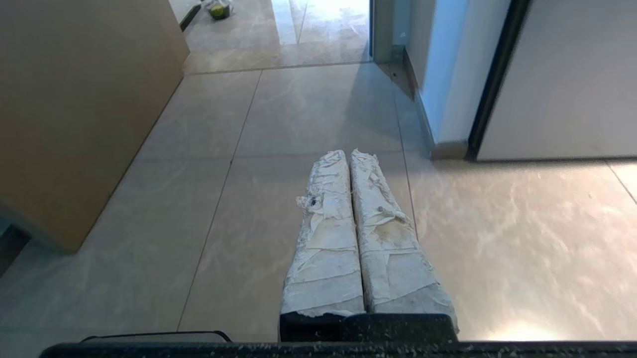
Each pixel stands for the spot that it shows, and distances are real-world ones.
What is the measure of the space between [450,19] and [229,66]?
1138mm

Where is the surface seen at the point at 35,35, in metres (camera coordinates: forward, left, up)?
(0.861, 0.762, 0.385)

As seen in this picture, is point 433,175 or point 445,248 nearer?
point 445,248

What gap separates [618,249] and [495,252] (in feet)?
0.992

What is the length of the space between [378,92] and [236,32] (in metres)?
1.062

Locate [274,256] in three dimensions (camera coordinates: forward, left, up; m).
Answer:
(0.890, 0.121, -0.215)

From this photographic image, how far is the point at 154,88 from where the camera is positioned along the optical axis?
4.483ft

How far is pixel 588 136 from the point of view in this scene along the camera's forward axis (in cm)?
92.5

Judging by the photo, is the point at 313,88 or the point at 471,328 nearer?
the point at 471,328

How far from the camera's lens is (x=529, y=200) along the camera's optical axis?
3.032 feet

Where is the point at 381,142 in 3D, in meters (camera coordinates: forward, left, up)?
(1.149, -0.226, 0.130)

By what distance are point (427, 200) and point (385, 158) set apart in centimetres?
21.3

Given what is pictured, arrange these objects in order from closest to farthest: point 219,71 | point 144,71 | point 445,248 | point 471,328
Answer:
point 471,328
point 445,248
point 144,71
point 219,71

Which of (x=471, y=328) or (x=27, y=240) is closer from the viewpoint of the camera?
(x=471, y=328)

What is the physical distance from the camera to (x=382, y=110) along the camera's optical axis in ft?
4.173

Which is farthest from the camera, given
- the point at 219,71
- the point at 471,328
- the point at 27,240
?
the point at 219,71

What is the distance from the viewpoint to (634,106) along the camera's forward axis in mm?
843

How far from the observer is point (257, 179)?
1.092 m

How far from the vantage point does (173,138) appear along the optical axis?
50.70 inches

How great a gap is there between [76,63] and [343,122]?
2.932ft

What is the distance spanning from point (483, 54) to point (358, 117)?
0.531m

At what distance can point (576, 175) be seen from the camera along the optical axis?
96.3cm

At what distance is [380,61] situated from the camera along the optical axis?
4.951 ft
